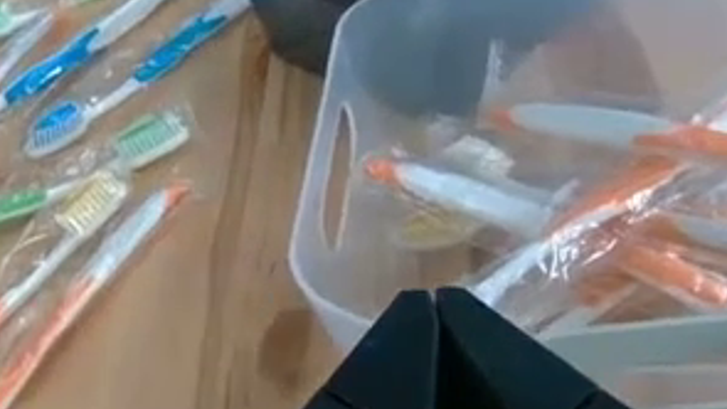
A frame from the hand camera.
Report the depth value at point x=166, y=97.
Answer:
approx. 38.8 centimetres
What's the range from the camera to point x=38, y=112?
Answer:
approx. 38.8 centimetres
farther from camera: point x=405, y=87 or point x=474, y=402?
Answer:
point x=405, y=87
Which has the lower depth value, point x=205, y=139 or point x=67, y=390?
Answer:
point x=67, y=390
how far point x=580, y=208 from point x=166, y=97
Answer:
approx. 22.7 centimetres
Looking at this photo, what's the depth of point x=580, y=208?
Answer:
approx. 23.7 centimetres
